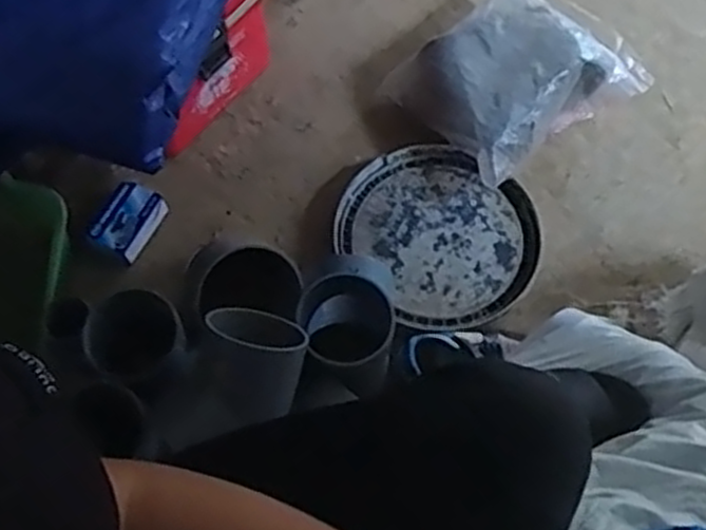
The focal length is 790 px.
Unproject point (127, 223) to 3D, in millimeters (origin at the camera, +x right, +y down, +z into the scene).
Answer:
(-361, -67, 1241)

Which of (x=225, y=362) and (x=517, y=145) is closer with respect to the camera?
(x=225, y=362)

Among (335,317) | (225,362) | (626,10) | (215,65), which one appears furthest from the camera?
(626,10)

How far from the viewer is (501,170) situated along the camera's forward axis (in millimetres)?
1203

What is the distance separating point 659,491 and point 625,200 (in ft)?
2.040

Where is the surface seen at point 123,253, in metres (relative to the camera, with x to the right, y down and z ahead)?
(-0.368, -0.018, 1.248)

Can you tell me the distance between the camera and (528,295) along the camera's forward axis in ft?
3.950

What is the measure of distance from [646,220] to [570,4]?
379 mm

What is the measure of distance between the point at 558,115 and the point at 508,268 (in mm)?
289

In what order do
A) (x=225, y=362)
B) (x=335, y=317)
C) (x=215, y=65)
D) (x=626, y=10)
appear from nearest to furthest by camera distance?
1. (x=225, y=362)
2. (x=335, y=317)
3. (x=215, y=65)
4. (x=626, y=10)

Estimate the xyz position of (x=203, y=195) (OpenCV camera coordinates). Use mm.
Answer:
(-251, -116, 1305)

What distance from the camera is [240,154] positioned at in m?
1.343

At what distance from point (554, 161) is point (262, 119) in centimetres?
49.9

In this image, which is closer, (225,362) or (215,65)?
(225,362)

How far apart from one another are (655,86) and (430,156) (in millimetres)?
396

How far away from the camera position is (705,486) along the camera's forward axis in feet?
2.516

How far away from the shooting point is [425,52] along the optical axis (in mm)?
1270

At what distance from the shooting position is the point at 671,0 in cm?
141.8

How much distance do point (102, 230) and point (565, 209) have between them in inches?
29.09

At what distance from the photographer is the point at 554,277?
1231mm

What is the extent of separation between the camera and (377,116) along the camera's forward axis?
133.1 centimetres

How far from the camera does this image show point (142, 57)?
749mm

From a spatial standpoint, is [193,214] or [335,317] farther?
[193,214]
